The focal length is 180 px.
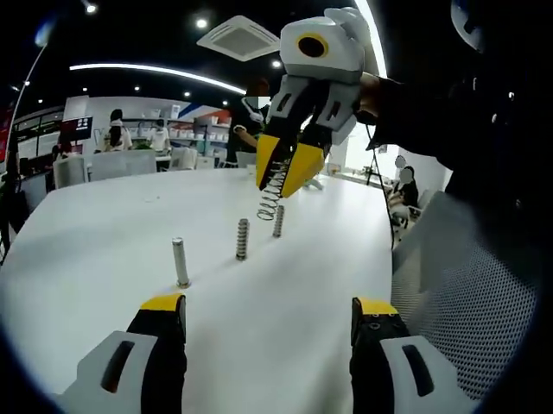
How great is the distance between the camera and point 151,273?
180 mm

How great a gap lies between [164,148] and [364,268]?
3955mm

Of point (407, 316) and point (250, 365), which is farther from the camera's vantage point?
point (407, 316)

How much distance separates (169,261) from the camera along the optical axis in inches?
8.29

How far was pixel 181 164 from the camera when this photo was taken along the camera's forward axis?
2.520 metres

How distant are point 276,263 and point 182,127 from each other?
512.1cm

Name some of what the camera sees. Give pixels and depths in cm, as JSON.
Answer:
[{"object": "short pin", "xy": [278, 221], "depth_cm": 31.8}]

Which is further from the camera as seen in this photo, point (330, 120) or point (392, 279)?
point (392, 279)

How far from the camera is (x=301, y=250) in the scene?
0.297m

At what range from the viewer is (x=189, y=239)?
10.95 inches

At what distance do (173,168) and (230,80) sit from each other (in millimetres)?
2683

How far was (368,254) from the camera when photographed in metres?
0.302

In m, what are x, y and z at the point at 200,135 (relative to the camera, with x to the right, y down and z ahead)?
(-1.985, -2.137, 4.402)

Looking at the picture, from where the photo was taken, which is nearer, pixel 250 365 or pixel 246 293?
pixel 250 365

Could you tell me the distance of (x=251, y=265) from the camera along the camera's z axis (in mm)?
240

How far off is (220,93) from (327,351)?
563.3 centimetres

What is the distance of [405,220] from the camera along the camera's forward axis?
8.591 feet

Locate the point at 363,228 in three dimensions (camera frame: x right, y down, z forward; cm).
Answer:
(23.2, 3.9, 43.3)
